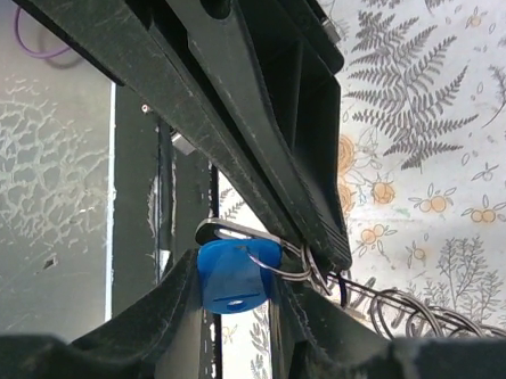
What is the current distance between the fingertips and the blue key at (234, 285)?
The gap is 2.4 cm.
